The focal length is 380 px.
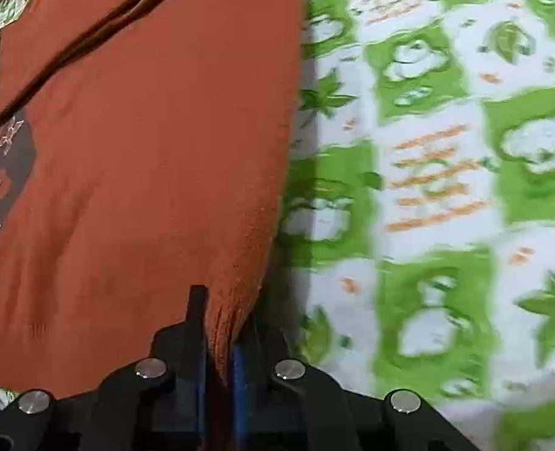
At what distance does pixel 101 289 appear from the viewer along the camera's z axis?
6.98 inches

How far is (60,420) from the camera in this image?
6.2cm

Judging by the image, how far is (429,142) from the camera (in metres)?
0.12

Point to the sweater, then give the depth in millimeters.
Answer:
(128, 137), 202 millimeters

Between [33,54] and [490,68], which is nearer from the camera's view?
[490,68]

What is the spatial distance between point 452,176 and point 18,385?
0.28 m

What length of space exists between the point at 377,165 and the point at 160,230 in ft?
0.33

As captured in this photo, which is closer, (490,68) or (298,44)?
(490,68)

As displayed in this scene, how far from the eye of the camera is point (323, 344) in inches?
5.06

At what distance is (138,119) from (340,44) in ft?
0.41

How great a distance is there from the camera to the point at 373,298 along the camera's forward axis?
0.404ft

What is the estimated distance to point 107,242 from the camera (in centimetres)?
18.4

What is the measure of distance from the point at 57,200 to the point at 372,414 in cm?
22.8

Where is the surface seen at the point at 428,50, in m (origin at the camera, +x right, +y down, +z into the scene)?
(0.062, -0.067, 0.129)

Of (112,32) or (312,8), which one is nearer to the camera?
(312,8)

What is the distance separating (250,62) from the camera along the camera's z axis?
16.5 centimetres

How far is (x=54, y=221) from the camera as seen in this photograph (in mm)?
212

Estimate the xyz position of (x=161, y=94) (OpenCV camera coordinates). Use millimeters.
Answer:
(-65, -75, 199)
